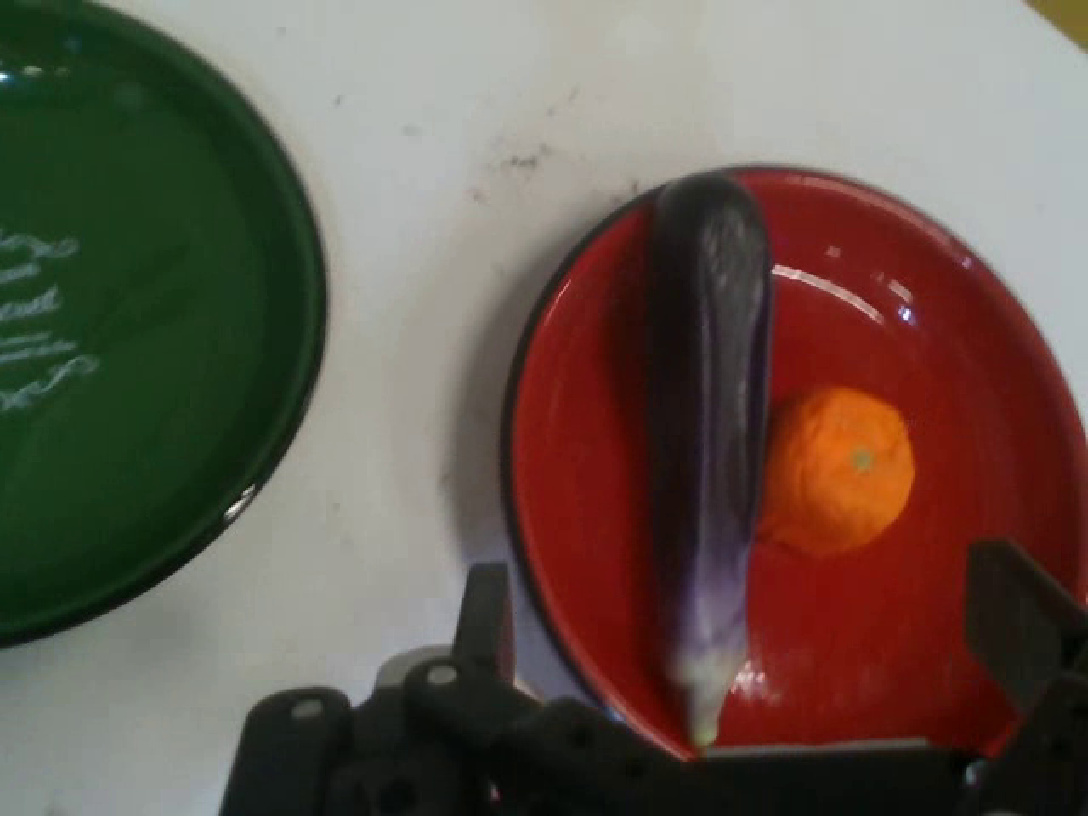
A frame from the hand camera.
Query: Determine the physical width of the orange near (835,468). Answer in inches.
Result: 2.1 inches
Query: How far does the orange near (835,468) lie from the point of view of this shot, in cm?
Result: 37.3 centimeters
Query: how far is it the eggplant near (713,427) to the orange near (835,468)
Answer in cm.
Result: 4.9 centimeters
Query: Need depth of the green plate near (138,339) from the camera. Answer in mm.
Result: 358 millimeters
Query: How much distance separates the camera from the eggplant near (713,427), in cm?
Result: 36.4 centimeters
